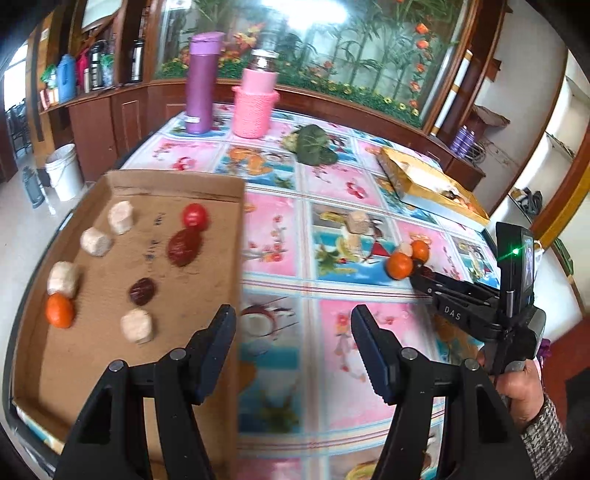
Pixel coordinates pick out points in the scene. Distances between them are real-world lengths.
How much distance lies between the point at 329,181 and the point at 299,261, point to point?
7.3 inches
Is it more than 3.7 inches from the camera to the point at 339,378? (Y/N)
Y
How far off is the point at 329,181 from whoever took this picture?
14.6 inches
